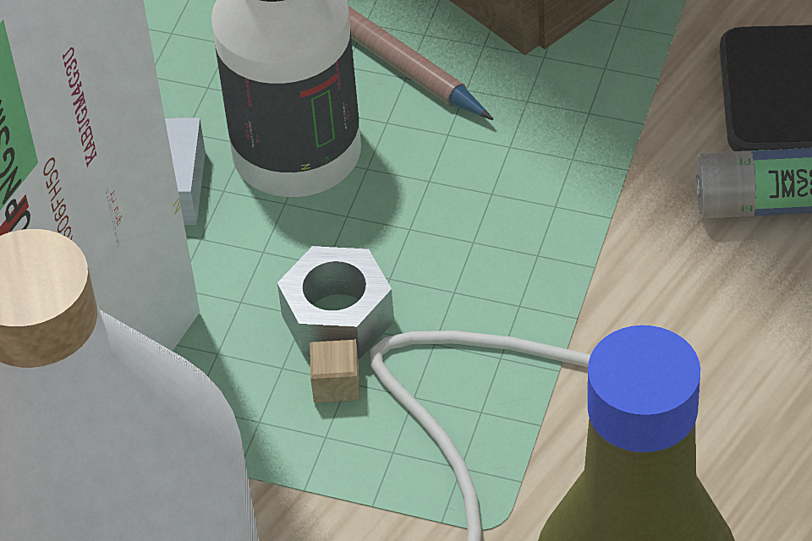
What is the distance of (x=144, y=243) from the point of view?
919 millimetres

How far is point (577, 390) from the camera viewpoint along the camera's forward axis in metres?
0.954

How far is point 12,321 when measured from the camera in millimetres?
588

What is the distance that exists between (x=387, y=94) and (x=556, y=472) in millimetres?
205

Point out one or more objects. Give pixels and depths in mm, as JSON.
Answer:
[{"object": "battery", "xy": [754, 183], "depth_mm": 985}, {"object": "pen", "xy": [413, 64], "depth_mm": 1053}]

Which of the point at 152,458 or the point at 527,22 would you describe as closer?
the point at 152,458

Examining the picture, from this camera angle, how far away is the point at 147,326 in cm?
94.5

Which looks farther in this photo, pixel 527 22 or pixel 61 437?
pixel 527 22

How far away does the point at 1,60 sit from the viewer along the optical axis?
2.562 ft

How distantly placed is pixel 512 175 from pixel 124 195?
19.6cm

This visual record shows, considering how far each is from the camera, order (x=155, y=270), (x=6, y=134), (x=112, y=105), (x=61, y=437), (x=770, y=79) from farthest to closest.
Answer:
(x=770, y=79)
(x=155, y=270)
(x=112, y=105)
(x=6, y=134)
(x=61, y=437)

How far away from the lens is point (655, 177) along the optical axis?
1.020m

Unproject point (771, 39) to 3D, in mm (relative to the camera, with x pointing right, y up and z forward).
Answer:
(154, 97, 1055)

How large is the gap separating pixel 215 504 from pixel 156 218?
0.962 ft

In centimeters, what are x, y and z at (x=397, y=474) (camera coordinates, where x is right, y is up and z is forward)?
(-0.3, -7.6, 93.2)

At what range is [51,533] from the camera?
62.0 cm

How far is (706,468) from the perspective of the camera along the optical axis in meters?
0.928

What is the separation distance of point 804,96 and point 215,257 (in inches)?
9.88
